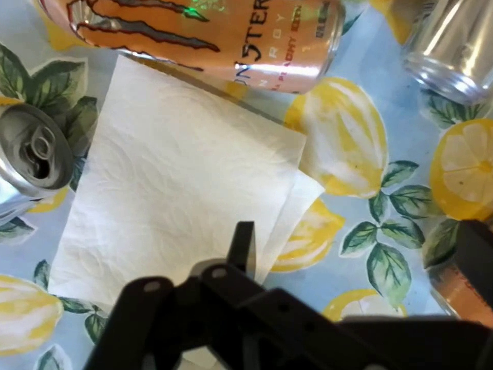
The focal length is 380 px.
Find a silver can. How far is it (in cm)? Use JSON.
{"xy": [15, 157], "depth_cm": 20.9}
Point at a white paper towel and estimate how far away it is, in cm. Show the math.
Position in the image: (193, 162)
Edges: (83, 173), (286, 239)
Size in the image = √((286 − 83)² + (239 − 173)²) = 213 px
Actual size ≈ 14.8 cm
Depth = focal length × actual size ÷ size in the image = 380 × 14.8 ÷ 213 = 26.4 cm
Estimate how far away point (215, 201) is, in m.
0.268
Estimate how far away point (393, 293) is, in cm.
29.5
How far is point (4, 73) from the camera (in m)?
0.238
